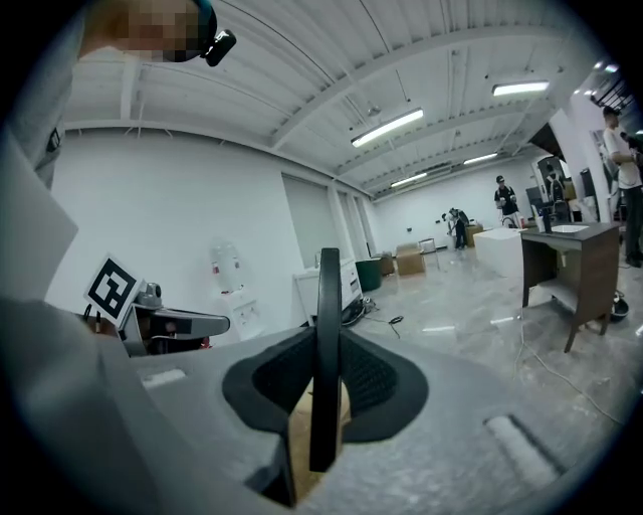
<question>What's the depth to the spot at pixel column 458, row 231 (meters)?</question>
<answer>~3.88 m</answer>
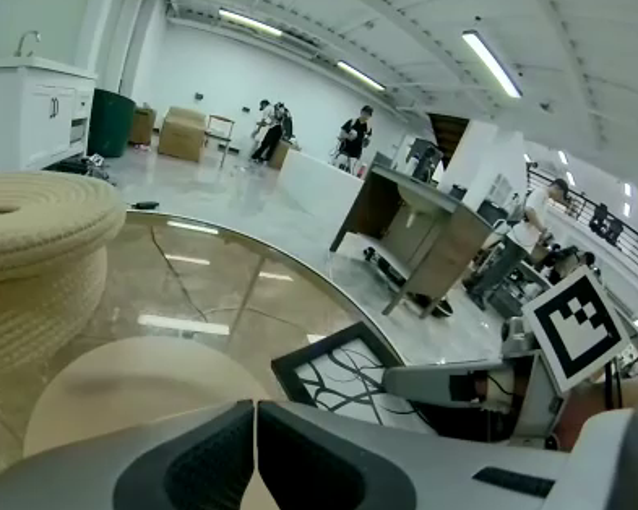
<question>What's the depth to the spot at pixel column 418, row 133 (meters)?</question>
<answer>~6.62 m</answer>
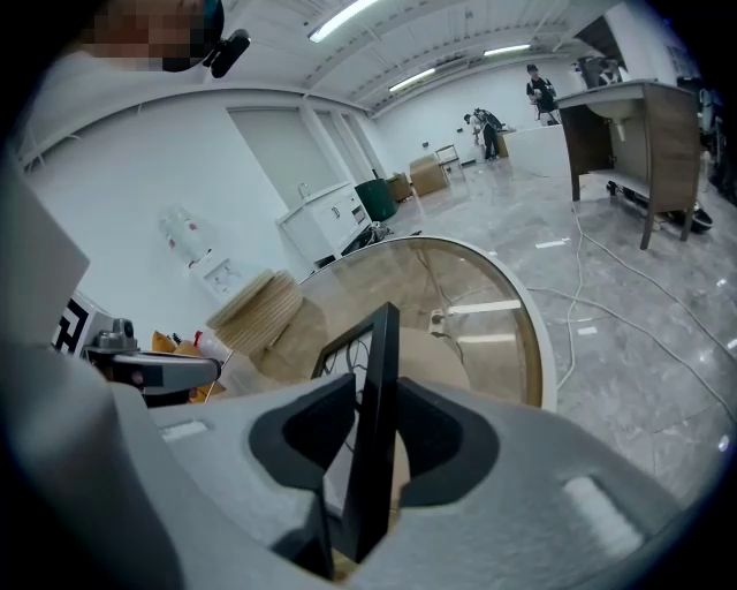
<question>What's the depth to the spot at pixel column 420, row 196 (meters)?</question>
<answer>~3.03 m</answer>
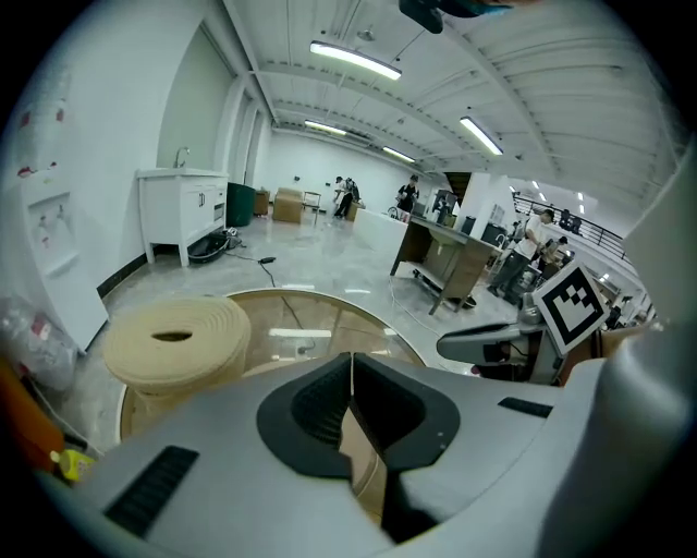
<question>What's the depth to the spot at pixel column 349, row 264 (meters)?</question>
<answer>~2.03 m</answer>
